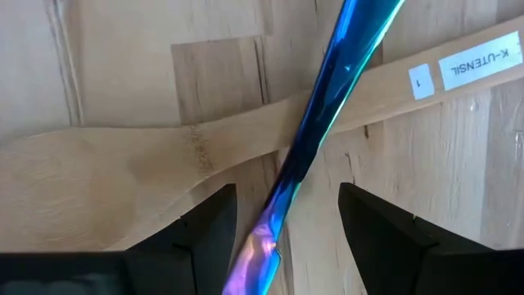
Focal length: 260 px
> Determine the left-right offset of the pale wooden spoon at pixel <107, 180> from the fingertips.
Something like 0.090 meters to the left.
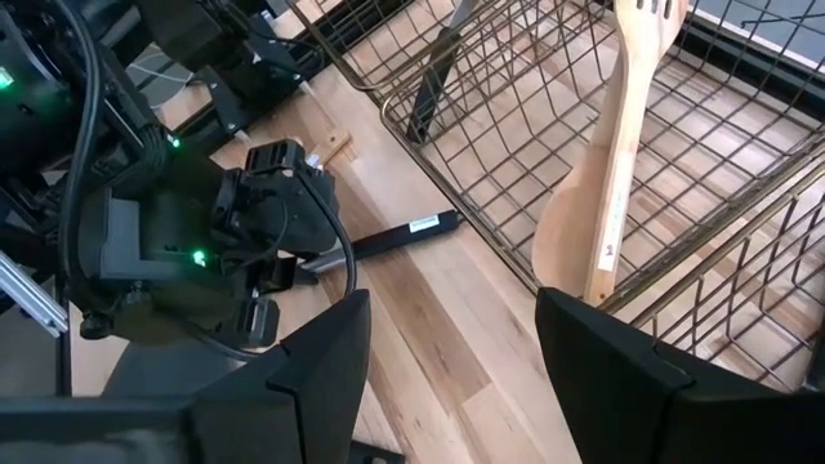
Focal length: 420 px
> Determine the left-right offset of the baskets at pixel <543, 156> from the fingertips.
Something like 0.101 meters to the right.
